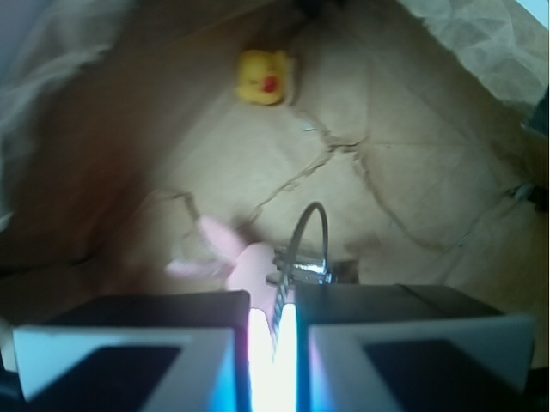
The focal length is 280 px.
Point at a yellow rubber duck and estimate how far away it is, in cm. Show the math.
Location: (262, 69)
Endpoints: (259, 103), (264, 51)
Apparent size = √((264 - 259)² + (103 - 51)²) = 52 px
Real size ≈ 2.9 cm
Distance = focal length · real size / apparent size = 280 · 2.9 / 52 = 15.6 cm
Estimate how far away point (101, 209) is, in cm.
20.8
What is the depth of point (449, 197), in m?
0.155
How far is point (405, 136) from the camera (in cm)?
16.1
